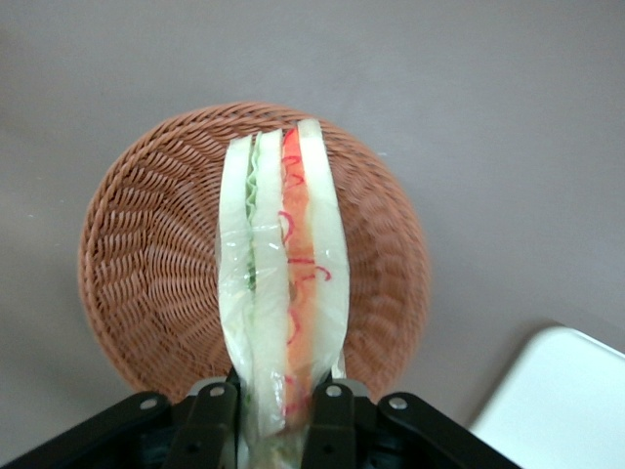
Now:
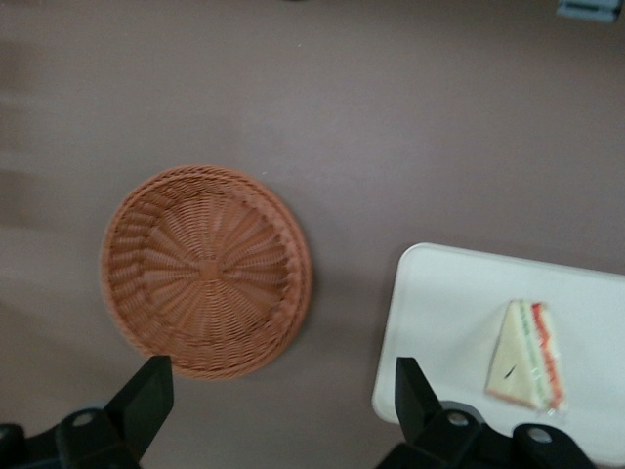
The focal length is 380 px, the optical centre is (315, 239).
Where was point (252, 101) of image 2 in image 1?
[402, 32]
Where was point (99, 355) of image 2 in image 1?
[50, 338]
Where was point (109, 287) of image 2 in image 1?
[93, 260]
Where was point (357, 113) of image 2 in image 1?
[556, 109]
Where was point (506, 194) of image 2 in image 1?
out of view
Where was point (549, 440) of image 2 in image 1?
on the gripper
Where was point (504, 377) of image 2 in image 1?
out of view
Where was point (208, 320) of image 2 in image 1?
hidden
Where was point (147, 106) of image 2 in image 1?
out of view
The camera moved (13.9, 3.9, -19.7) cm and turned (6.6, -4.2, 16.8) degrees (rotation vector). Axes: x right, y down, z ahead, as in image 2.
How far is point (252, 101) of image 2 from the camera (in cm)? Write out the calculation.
Match in image 1: (402, 32)
Lens distortion: small
With the camera's turn undone = (402, 32) rotated by (-6.6, 4.2, -16.8) degrees = (370, 64)
Shift in x = 370 - 252 = 118 px
Pixels from centre = 370 - 315 = 55 px
Depth = (focal length * move right - pixels from centre * move ahead) / shift = (380 * 13.9 - 55 * (-19.7)) / 118 = (5282 - (-1083.5)) / 118 = 6365.5 / 118 = 53.9 cm
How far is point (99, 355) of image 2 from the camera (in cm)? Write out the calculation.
Match in image 1: (50, 338)
Lens distortion: small
With the camera's turn undone = (50, 338) rotated by (-6.6, 4.2, -16.8) degrees = (123, 450)
Shift in y = 450 - 355 = 95 px
Pixels from centre = 450 - 239 = 211 px
Depth = (focal length * move down - pixels from centre * move ahead) / shift = (380 * 3.9 - 211 * (-19.7)) / 95 = (1482 - (-4156.7)) / 95 = 5638.7 / 95 = 59.4 cm
